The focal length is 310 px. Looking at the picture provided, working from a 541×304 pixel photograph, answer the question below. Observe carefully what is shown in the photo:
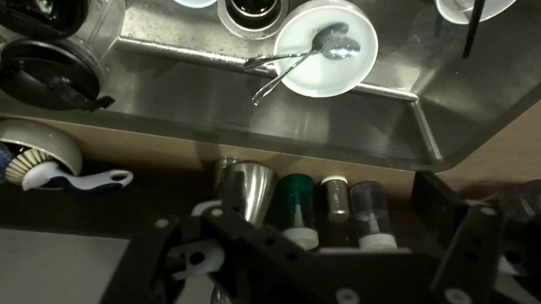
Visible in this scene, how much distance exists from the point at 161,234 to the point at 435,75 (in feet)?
1.983

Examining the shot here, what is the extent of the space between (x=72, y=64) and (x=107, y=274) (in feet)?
1.049

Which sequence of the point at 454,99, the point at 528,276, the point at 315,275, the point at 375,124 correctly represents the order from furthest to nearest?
the point at 375,124, the point at 454,99, the point at 528,276, the point at 315,275

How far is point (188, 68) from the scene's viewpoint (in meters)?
0.530

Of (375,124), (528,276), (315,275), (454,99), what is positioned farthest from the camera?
(375,124)

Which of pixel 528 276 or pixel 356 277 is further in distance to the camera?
pixel 528 276

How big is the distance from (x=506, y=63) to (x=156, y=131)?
508 millimetres

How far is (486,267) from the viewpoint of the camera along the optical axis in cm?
8.0

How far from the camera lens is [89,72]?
1.167ft

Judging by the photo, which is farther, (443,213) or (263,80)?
(263,80)

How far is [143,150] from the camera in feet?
1.606

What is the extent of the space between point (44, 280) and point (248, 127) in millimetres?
380

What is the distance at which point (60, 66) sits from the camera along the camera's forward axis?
337 mm

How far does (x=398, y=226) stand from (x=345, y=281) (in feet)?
2.055

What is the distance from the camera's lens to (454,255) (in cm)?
8.5

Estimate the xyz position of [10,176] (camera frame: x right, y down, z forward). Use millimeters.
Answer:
(-367, 33, 435)

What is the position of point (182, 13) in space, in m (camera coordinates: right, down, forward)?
(-0.136, -0.211, 0.467)

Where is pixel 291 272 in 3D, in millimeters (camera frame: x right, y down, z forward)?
(5, 30, 78)

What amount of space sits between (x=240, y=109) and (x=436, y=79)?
36.5 centimetres

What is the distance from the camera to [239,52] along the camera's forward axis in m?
0.522

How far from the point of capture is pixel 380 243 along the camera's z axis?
499mm

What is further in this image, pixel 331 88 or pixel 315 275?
pixel 331 88

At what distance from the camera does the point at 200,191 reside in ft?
1.860
